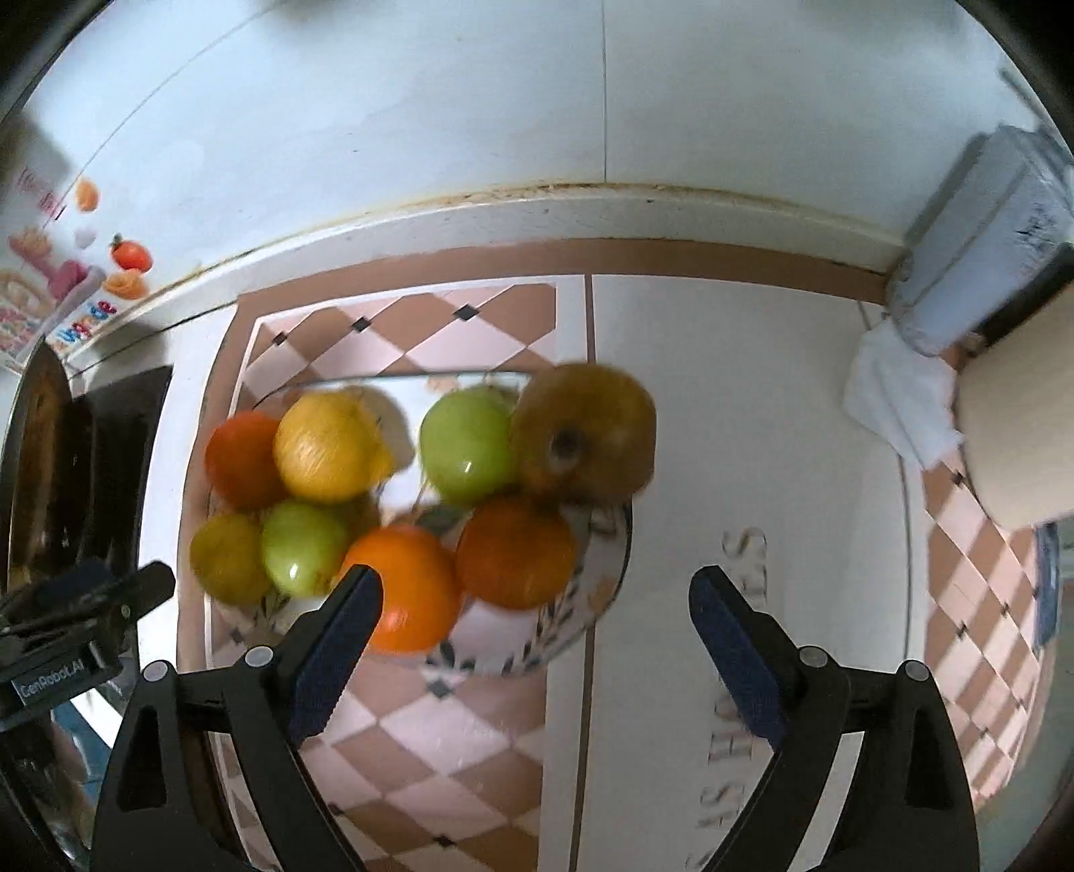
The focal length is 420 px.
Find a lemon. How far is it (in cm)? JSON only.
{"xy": [225, 546], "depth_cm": 18.1}
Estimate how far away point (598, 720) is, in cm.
19.6
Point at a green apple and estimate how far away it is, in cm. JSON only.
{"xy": [303, 540], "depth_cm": 18.4}
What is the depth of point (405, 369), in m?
0.267
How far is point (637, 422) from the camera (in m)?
0.151
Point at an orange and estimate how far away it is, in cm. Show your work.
Position in the image: (516, 552)
Opposite edges: (462, 533), (571, 574)
Apparent span = √((571 - 462)² + (574 - 533)²) = 116 px
Physical span ≈ 5.0 cm
Distance from the camera = focal length × physical span / apparent span = 420 × 5.0 / 116 = 18.1 cm
